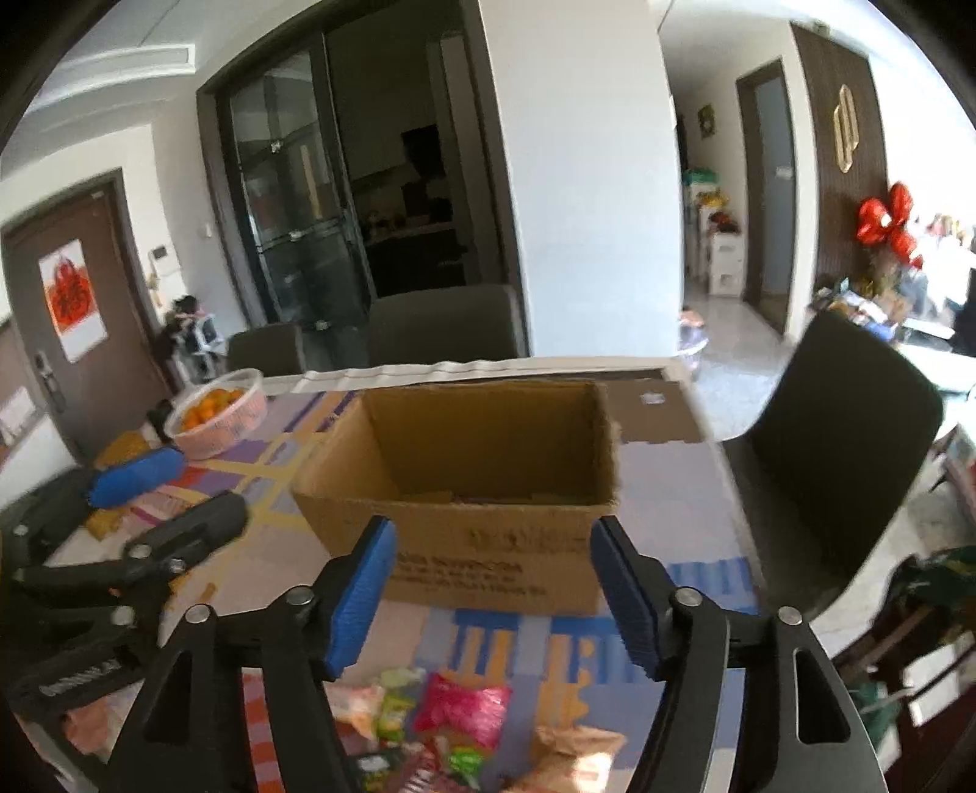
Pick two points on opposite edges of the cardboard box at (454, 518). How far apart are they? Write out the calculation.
Real size ~ 19.8 cm
Endpoints: (454, 385), (454, 607)
Size in pixels = 607 - 385 = 222 px
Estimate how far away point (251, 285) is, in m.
1.670
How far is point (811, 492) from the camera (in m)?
0.491
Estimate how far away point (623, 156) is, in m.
0.986
